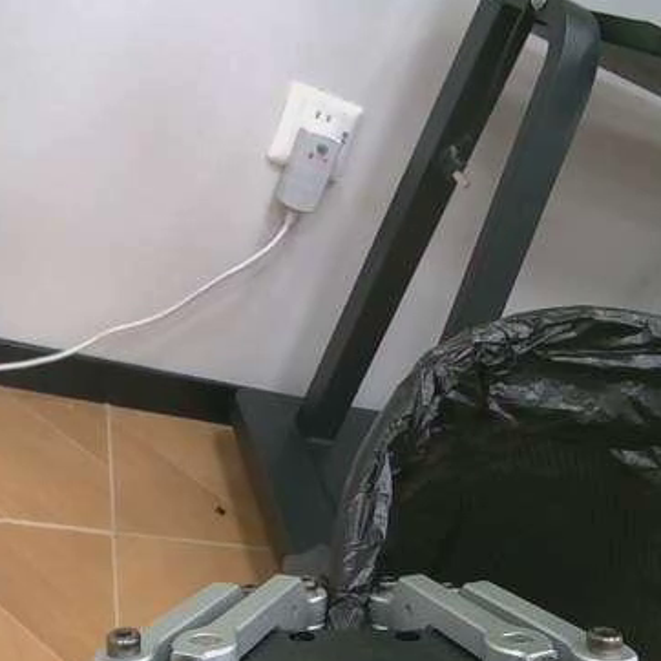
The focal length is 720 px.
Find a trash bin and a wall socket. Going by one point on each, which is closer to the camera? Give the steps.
Trash bin: at (621, 466), depth ≈ 24.0 cm
Wall socket: at (313, 110), depth ≈ 76.5 cm
Depths: 24.0 < 76.5
Closer: trash bin
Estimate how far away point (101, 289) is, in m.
0.828
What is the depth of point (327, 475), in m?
0.793
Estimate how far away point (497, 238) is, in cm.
58.6
